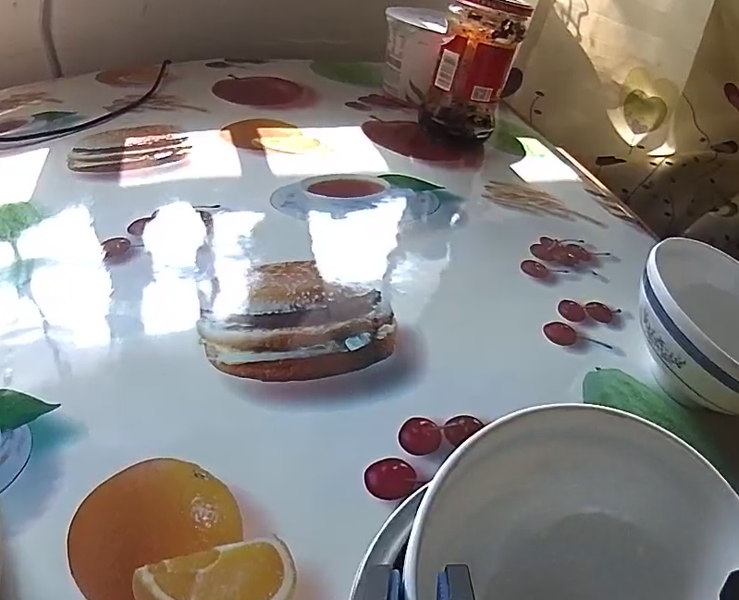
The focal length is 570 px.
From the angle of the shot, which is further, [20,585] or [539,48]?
[539,48]

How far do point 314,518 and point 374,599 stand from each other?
9.9cm

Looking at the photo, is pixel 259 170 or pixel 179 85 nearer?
pixel 259 170

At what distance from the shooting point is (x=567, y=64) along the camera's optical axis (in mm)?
583

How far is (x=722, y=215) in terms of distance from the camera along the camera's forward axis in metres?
0.558

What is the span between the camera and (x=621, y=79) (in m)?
0.551

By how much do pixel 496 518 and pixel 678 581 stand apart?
0.063 metres

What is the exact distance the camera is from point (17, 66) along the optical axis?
503mm

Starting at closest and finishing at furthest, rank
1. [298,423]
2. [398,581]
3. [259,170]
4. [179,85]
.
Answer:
[398,581]
[298,423]
[259,170]
[179,85]

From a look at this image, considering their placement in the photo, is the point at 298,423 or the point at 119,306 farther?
the point at 119,306

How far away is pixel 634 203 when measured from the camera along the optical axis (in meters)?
0.587

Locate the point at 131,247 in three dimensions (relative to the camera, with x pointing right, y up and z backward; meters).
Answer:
(-0.128, 0.034, -0.291)

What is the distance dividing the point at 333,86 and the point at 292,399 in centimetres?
39.7

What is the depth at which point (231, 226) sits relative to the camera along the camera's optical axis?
0.318 m

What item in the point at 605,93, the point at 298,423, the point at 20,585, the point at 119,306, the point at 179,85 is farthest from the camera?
the point at 605,93

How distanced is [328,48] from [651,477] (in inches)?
23.85

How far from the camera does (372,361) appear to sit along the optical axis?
0.832 ft

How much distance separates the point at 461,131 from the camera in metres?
0.462

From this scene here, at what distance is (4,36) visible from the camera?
18.70 inches

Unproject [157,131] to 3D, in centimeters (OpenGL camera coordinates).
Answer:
(-16.2, 13.7, -40.8)

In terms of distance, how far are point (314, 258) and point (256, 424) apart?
0.115 metres

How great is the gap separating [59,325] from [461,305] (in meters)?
0.201

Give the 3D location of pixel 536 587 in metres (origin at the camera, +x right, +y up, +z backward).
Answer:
(0.046, -0.077, -0.136)
